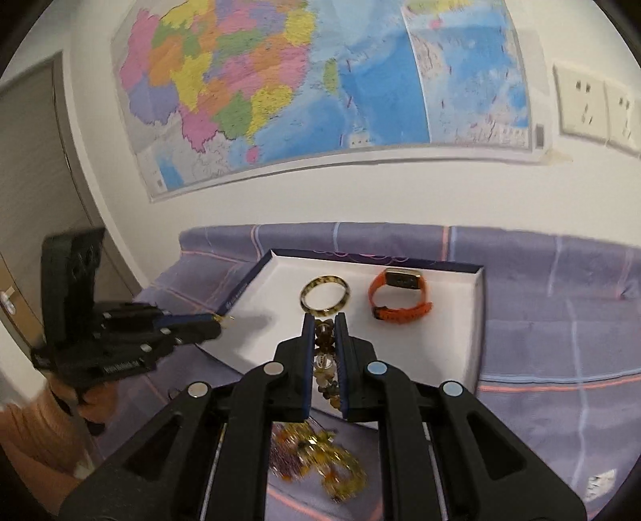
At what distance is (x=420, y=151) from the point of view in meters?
0.27

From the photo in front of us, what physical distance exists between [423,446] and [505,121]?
31.1cm

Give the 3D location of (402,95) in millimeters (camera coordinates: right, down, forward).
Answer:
(94, -190, 231)

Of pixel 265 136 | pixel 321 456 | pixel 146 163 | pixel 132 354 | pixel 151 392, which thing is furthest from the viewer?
pixel 146 163

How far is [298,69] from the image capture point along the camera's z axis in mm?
256

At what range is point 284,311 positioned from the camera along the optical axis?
0.30 meters

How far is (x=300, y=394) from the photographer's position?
2.77 inches

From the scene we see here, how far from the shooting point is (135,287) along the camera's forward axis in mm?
1223

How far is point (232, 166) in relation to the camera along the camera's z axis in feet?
1.36

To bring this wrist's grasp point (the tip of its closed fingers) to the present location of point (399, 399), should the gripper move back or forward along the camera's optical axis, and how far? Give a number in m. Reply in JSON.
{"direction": "back", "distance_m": 0.066}

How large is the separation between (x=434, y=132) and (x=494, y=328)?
9.05 inches

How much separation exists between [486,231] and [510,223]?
39mm

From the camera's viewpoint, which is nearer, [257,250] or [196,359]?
[196,359]

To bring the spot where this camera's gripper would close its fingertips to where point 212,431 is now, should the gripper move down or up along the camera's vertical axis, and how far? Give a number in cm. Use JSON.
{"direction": "down", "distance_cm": 1.7}

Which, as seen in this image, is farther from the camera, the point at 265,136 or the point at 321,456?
the point at 265,136

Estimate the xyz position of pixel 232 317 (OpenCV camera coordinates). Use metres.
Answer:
(-0.122, 0.080, 0.313)

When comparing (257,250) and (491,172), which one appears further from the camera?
(257,250)

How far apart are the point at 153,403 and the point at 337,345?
296 millimetres

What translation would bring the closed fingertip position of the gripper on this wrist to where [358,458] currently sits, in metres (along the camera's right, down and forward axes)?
(0.028, 0.124, 0.018)

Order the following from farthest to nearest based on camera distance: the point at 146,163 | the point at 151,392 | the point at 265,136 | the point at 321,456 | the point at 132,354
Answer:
the point at 146,163, the point at 265,136, the point at 151,392, the point at 321,456, the point at 132,354

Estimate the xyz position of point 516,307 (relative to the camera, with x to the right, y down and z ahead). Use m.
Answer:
(0.218, 0.055, 0.210)

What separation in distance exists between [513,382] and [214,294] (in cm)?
42.4

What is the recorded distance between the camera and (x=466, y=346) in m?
0.20

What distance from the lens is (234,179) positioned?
432 mm

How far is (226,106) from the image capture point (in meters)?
0.34

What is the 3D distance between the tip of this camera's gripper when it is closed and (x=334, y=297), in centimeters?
16.8

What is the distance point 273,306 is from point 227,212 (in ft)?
0.92
